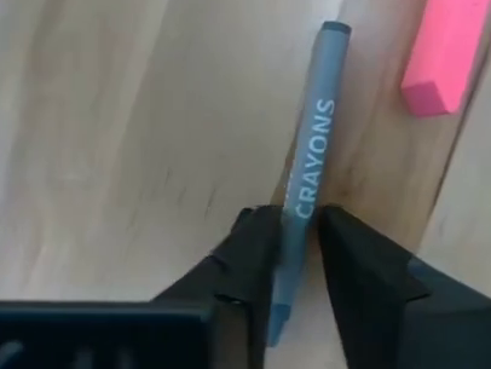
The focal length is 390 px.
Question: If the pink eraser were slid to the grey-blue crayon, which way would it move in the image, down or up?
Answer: down

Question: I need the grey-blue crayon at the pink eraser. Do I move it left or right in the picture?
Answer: right

